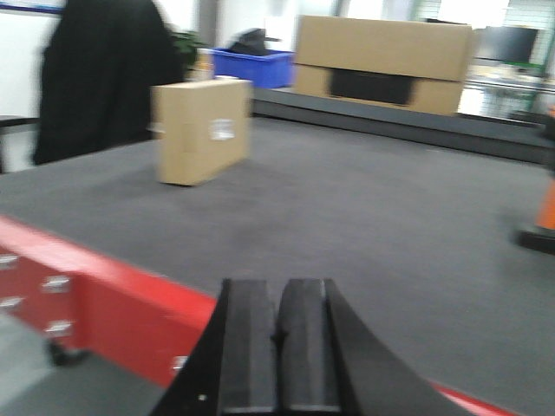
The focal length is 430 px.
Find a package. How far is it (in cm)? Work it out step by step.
Location: (201, 117)
Edge pixels: (201, 81), (207, 179)
Size in the image = sqrt((207 - 201)**2 + (179 - 81)**2) = 98 px
Actual size ~ 15.6 cm
Depth = focal length * actual size / size in the image = 430 * 15.6 / 98 = 68.4 cm
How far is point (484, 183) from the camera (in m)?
0.836
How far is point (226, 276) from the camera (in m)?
0.431
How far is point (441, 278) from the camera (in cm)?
47.3
